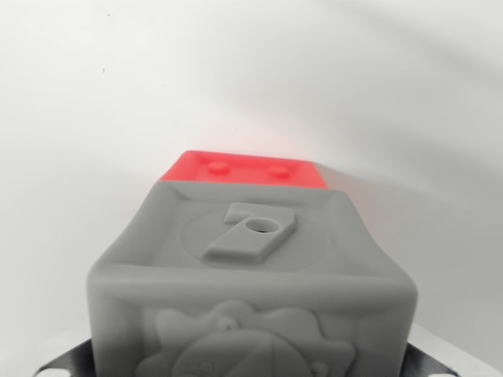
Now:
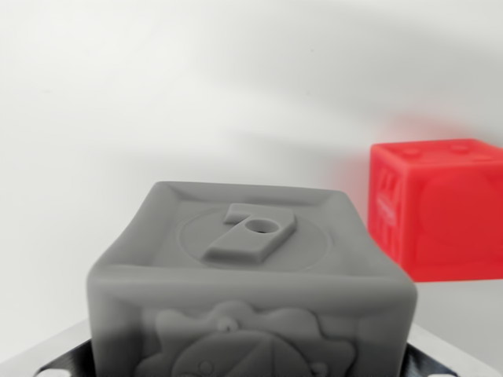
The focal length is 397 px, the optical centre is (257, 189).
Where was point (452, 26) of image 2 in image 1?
[291, 10]
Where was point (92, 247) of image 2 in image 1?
out of view
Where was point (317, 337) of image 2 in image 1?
moved
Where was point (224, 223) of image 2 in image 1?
moved
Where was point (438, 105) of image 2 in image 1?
[270, 112]
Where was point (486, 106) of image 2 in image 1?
[330, 122]
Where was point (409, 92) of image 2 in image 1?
[233, 89]
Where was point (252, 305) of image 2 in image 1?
moved
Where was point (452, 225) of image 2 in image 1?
hidden
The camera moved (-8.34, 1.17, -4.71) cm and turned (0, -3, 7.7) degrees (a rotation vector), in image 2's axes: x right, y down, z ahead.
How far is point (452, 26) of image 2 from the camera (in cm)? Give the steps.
Same point in image 1: (291, 10)
Lens distortion: small
Without the rotation = (291, 10) rotated by (0, 3, -7.7) degrees = (288, 5)
Parallax in x = 288 - 452 = -164 px
Pixels from centre = 288 - 257 = 31 px
Depth = (focal length * move right - pixels from centre * move ahead) / parallax = (397 * (-8.34) - 31 * (-4.71)) / (-164) = (-3310.98 - (-146.01)) / (-164) = -3164.97 / (-164) = 19.3 cm
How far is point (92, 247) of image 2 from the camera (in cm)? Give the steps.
Same point in image 1: out of view, so can't triangulate
Depth ~ 22.8 cm
